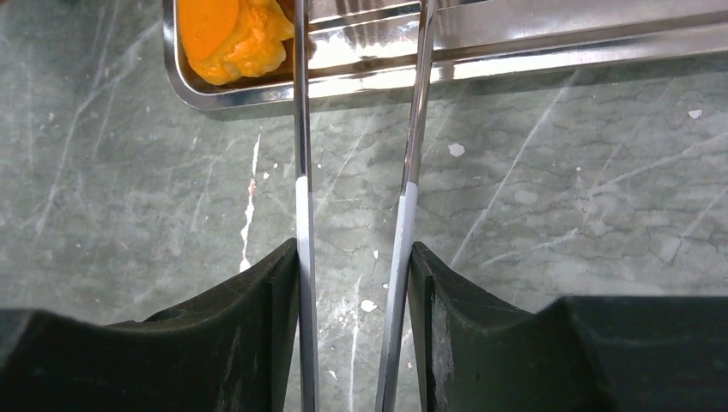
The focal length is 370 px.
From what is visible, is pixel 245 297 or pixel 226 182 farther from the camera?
pixel 226 182

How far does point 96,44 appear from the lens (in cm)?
26.7

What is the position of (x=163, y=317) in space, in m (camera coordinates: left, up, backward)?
(0.043, -0.023, -0.077)

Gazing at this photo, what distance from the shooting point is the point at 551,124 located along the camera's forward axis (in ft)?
0.559

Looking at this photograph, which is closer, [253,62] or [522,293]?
[522,293]

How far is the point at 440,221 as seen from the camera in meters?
0.188

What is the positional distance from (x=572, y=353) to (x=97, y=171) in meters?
0.323

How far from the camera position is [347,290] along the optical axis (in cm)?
20.6

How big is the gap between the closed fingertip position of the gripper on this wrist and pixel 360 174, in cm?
6.3

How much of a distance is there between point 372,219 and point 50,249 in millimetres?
270

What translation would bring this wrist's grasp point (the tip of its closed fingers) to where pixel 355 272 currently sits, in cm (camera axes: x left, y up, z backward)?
(0.2, -1.9, -5.5)

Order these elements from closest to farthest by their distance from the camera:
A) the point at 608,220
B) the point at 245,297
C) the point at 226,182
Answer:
the point at 245,297 < the point at 608,220 < the point at 226,182

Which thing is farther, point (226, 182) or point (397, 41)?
point (226, 182)

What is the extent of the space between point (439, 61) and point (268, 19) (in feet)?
0.296

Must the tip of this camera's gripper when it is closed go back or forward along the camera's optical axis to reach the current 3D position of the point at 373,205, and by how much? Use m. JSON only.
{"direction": "forward", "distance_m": 0.051}

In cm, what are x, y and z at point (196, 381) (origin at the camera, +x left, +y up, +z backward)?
(2.8, -2.9, -6.0)

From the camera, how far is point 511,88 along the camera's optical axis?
0.176 metres

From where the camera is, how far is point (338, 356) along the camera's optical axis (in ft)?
0.687

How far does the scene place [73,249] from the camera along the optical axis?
0.281 meters

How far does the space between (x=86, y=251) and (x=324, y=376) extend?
0.680ft

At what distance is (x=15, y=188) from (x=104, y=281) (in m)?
0.122

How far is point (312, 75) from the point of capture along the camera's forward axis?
205mm

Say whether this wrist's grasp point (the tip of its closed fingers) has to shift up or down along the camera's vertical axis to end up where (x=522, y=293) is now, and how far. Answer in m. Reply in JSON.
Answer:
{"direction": "down", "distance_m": 0.024}

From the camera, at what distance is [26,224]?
0.299 meters

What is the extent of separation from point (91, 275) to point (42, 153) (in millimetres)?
107

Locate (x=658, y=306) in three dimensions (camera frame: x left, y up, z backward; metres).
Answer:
(-0.027, -0.010, -0.034)

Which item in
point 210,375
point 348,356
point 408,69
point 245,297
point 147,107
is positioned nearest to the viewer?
point 210,375
